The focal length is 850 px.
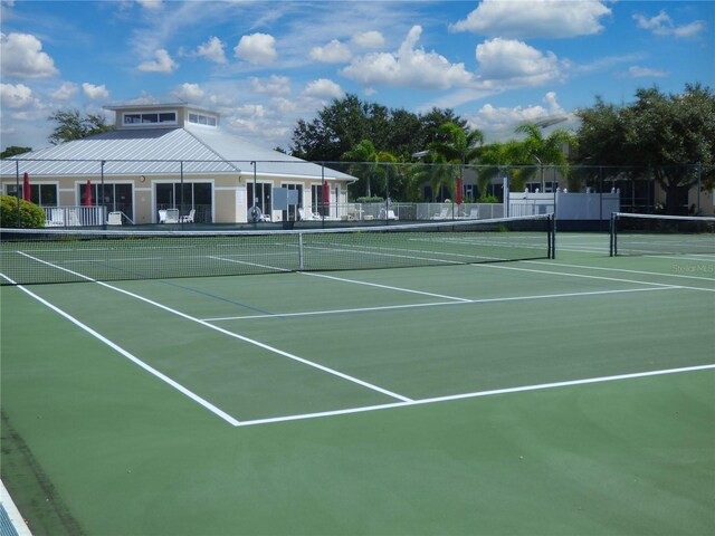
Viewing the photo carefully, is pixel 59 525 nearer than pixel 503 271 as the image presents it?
Yes

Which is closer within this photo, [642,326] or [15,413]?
[15,413]

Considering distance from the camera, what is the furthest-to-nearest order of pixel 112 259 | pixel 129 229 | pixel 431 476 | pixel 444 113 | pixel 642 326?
1. pixel 444 113
2. pixel 129 229
3. pixel 112 259
4. pixel 642 326
5. pixel 431 476

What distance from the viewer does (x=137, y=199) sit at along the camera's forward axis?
130ft

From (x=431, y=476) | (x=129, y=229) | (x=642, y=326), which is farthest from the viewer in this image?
(x=129, y=229)

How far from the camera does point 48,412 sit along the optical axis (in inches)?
269

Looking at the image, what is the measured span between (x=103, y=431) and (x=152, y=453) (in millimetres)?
746

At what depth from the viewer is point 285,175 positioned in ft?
135

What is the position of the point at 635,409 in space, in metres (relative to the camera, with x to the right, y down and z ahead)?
(2.22, 1.13, 6.77)

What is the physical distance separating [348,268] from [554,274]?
4.63m

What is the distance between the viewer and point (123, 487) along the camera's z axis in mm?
5062

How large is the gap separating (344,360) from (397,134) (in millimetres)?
68619

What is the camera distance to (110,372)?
828 centimetres

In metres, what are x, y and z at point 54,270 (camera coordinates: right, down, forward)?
(-6.76, 0.06, 18.91)

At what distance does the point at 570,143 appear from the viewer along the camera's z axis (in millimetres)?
47094

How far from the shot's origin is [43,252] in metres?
24.9

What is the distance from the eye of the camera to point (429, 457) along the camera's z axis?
5578 millimetres

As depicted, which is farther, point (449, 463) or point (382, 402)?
point (382, 402)

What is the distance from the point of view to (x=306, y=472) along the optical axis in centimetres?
528

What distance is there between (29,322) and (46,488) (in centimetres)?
687

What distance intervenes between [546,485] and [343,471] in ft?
4.07

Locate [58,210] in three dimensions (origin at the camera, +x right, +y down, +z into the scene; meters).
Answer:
(-12.24, -2.36, 34.72)

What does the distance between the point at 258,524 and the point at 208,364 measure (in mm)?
4275
